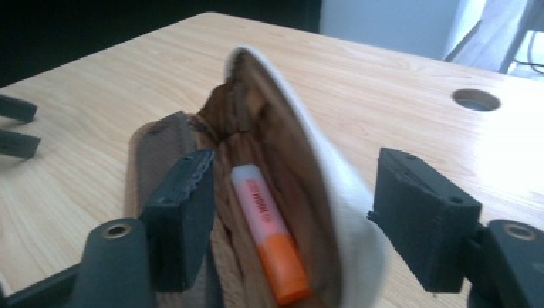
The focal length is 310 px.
Seen from the camera, point column 423, row 278 lies at a depth of 7.6cm.
A straight line from point column 301, row 83 to point column 419, row 92 would be 14.5cm long.
The nearer to the camera, of point column 193, row 247 and point column 419, row 92, is point column 193, row 247.
Measured from the camera, the farther of point column 354, row 108 and point column 431, row 301 is point column 354, row 108.
In camera coordinates, point column 290, row 73 has a depth of 43.0cm.
From where the picture was taken, point column 301, row 83 is about 40.7cm away.
